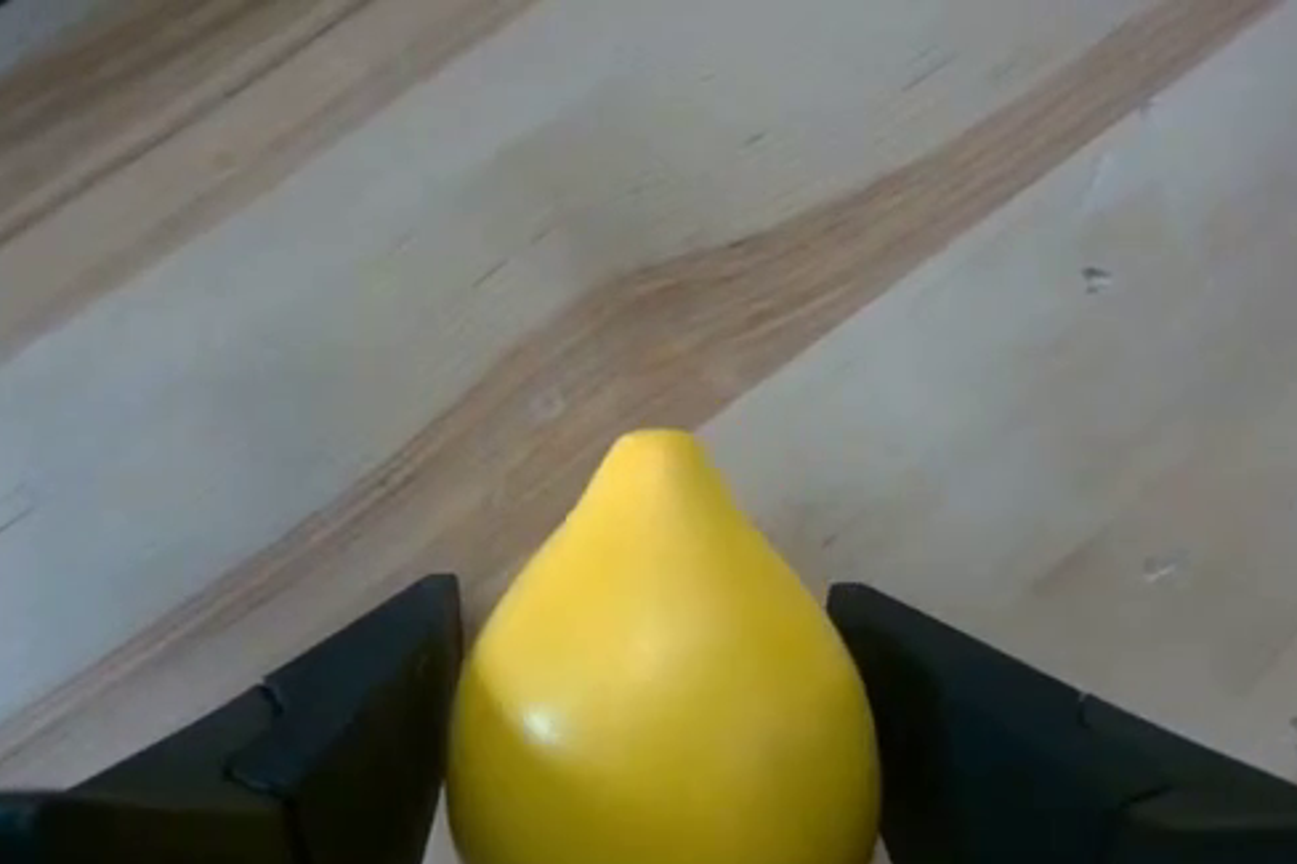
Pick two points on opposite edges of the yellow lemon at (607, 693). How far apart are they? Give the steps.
True span ≈ 3.9 cm
Edge pixels: (458, 693), (862, 693)
Span in the image = 862 − 458 = 404 px
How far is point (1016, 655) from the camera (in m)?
0.117
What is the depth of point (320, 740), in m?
0.066
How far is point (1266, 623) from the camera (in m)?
0.120
